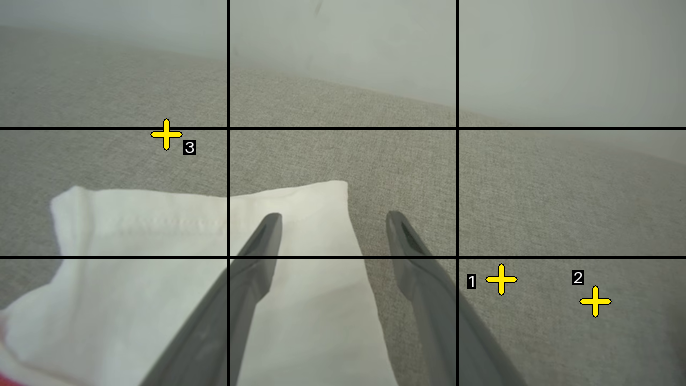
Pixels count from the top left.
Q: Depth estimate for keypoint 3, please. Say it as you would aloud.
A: Sixteen centimetres.
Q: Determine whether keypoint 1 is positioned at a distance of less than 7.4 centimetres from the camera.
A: No.
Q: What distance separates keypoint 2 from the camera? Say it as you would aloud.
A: Eleven centimetres.
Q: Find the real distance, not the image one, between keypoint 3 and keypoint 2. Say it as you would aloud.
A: Twenty-three centimetres.
